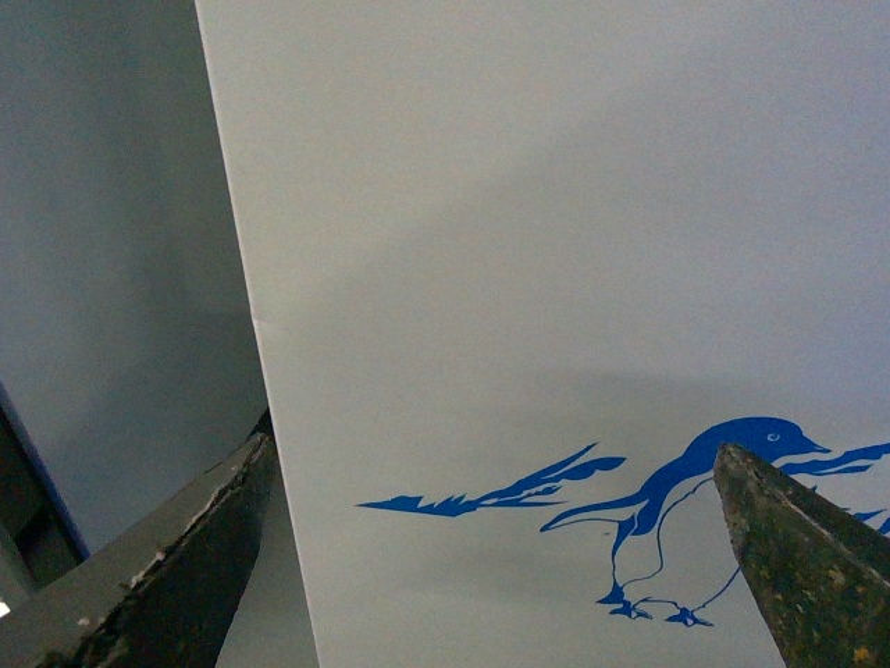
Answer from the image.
How far is the blue penguin drawing near (637, 514) in front of your fingers, counting only the gripper's forward direction, in inches? 3.1
how far left or right do the fingers have to go to be in line with the blue penguin drawing near (637, 514)
In inches, please. Positive means right. 2.7
Identify whether the end effector should move up or down in the wrist image to point at the blue penguin drawing near (637, 514). down
